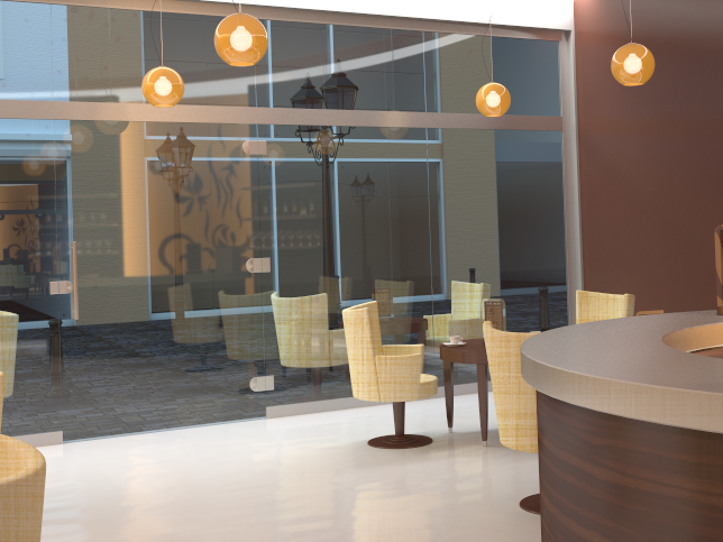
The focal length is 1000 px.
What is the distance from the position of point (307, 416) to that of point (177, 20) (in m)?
3.48

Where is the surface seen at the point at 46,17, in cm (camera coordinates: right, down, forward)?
(-243, -196, 774)

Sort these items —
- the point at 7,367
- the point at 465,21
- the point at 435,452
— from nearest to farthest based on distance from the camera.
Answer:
the point at 435,452, the point at 7,367, the point at 465,21

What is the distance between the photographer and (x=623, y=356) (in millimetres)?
3212

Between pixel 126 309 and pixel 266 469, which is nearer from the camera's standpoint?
pixel 266 469

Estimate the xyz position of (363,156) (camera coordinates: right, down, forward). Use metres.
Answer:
(0.02, -1.03, 8.89)

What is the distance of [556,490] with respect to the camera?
3232 mm

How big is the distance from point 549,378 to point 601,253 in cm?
670

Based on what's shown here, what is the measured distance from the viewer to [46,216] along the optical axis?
25.5 feet

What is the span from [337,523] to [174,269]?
11.2ft

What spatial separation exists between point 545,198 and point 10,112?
4.94 meters

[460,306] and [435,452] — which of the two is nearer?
[435,452]

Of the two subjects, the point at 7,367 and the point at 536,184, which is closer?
the point at 7,367

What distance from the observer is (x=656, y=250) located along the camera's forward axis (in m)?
8.81

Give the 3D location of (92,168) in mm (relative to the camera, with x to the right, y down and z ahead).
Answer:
(-2107, -806, 7912)

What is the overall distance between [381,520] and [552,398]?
2414mm

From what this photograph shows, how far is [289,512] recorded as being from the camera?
5639mm

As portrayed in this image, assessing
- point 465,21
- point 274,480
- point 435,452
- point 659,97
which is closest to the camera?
point 274,480

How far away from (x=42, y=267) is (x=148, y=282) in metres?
0.82

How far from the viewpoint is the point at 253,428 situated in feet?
26.8

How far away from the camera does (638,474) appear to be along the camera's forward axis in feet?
9.01

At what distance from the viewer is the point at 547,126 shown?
9.70 m

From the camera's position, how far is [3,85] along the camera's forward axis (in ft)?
25.0
